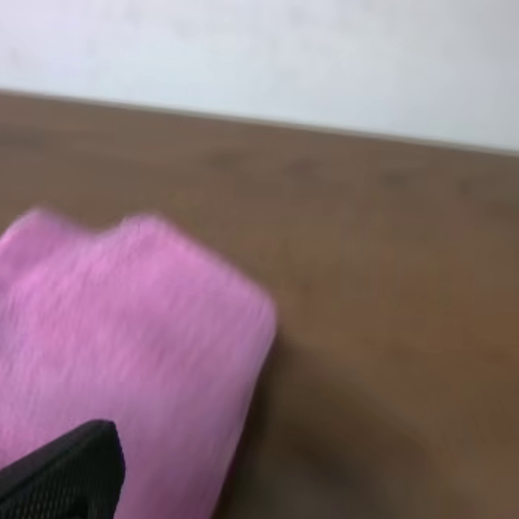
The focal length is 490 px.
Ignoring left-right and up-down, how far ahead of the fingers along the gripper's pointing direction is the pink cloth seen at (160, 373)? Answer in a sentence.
The remaining forward travel before the fingers are even with the pink cloth seen at (160, 373) is 12.2 cm.
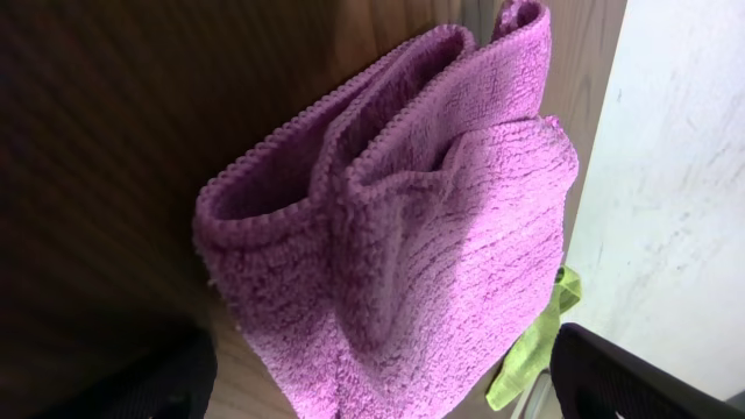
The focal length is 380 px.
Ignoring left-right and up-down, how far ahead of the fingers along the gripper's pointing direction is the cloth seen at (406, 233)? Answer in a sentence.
The remaining forward travel before the fingers are even with the cloth seen at (406, 233) is 1.1 cm.
